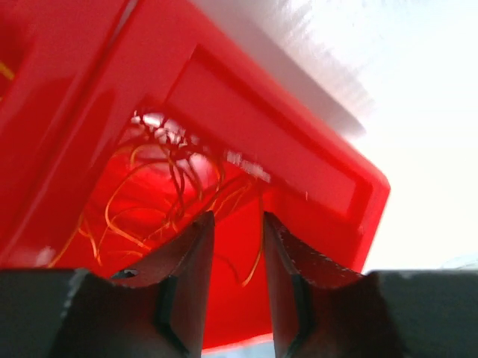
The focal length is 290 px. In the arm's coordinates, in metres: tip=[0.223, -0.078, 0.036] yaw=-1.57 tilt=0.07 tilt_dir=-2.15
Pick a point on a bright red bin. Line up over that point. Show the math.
Bright red bin: pixel (95, 74)
Where the gripper would land: (235, 179)
Gap right in the picture ≈ -0.032 m
Gap up in the picture ≈ 0.092 m
Picture right, in the arm's axes = (cos(yaw), sin(yaw)) = (cos(-1.57), sin(-1.57)) = (0.001, -1.000)
Picture up, in the arm's axes = (-sin(yaw), cos(yaw)) = (1.000, 0.001)
Move = gap right · picture right + gap up · picture up = -0.032 · (0.001, -1.000) + 0.092 · (1.000, 0.001) = (0.092, 0.032) m
Target = tip + move = (0.223, -0.078) + (0.092, 0.032) = (0.315, -0.046) m
Length of the move = √(0.092² + 0.032²) = 0.097 m
Lined up already (within 0.02 m)? 0.097 ≥ 0.02, so no
